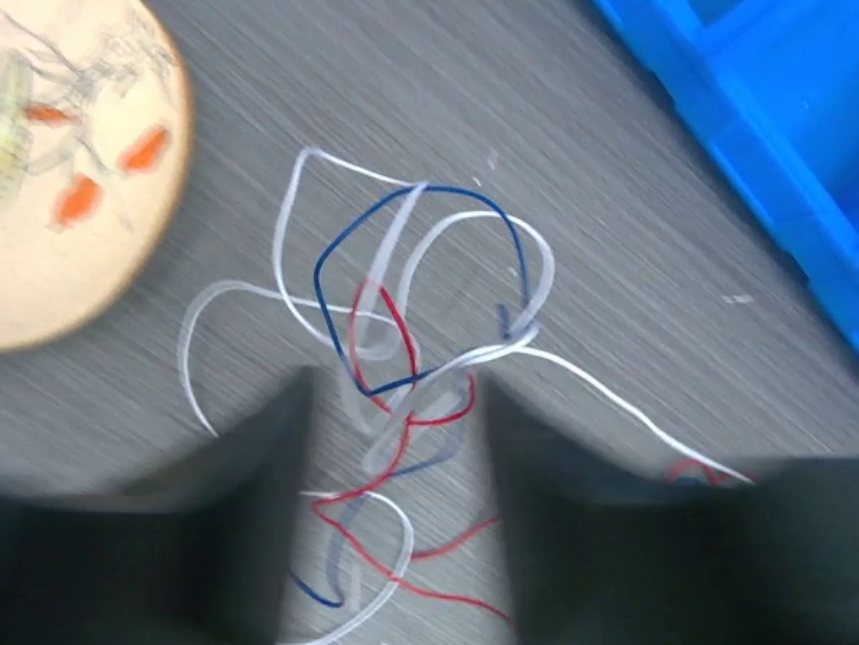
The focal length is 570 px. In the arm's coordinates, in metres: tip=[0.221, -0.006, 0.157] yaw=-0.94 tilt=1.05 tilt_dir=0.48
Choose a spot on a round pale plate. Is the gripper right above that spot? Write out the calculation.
Round pale plate: at (70, 91)
Spot straight below the gripper: (326, 392)
Offset right in the picture ≈ -0.127 m
Offset up in the picture ≈ 0.140 m
Picture right, in the arm's axes = (cos(yaw), sin(yaw)) = (cos(-0.94), sin(-0.94)) = (0.590, -0.808)
Picture up, in the arm's axes = (-sin(yaw), cos(yaw)) = (0.808, 0.590)
Move = offset right × picture right + offset up × picture up = -0.127 × (0.590, -0.808) + 0.140 × (0.808, 0.590) = (0.038, 0.185) m
Goal = tip + move = (0.221, -0.006) + (0.038, 0.185) = (0.259, 0.179) m
Length of the move = √(0.038² + 0.185²) = 0.189 m
Lined up (within 0.02 m)? 0.189 ≥ 0.02, so no
